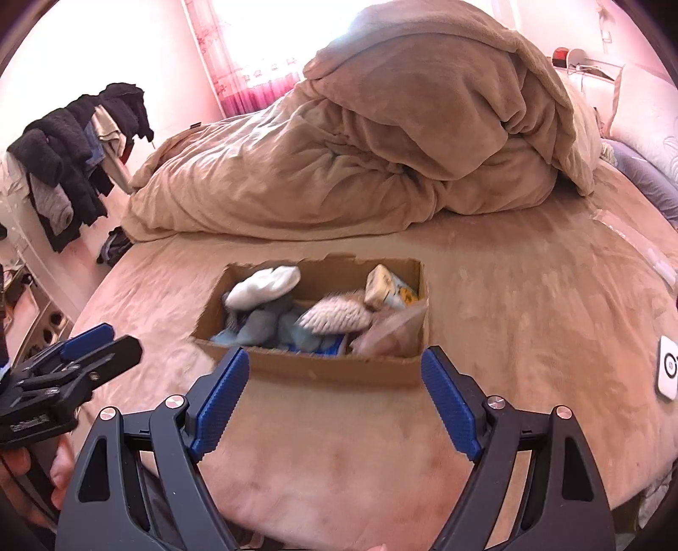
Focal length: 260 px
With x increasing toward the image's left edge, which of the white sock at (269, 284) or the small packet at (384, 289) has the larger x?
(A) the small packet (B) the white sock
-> B
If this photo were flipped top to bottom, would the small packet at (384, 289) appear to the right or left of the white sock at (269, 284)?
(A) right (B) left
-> A
